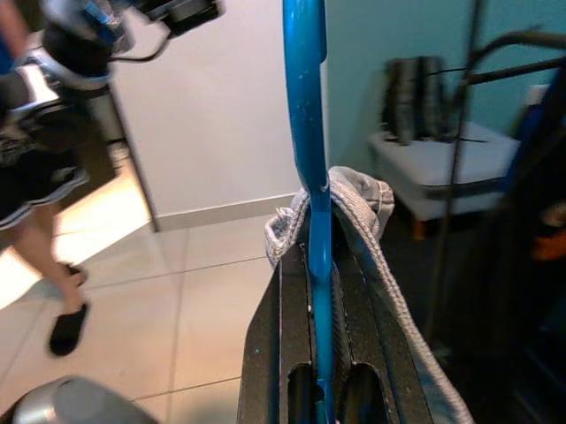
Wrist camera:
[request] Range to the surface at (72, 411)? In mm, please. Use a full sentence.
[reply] The surface at (72, 411) lies at roughly 373 millimeters from the camera.
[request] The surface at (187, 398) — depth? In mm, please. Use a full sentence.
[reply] The surface at (187, 398) has a depth from the camera of 967 millimeters.
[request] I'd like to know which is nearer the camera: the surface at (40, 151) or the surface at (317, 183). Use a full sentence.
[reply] Looking at the surface at (40, 151) and the surface at (317, 183), what sits nearer the lens is the surface at (317, 183).
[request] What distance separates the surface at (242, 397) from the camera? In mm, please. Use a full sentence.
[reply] The surface at (242, 397) sits 63 millimeters from the camera.
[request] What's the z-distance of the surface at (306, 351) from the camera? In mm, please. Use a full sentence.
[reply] The picture puts the surface at (306, 351) at a depth of 67 millimeters.
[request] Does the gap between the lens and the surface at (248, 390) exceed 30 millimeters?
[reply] Yes
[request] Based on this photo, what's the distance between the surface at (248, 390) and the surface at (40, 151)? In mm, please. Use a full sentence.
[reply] Measured point to point, the surface at (248, 390) and the surface at (40, 151) are 387 millimeters apart.
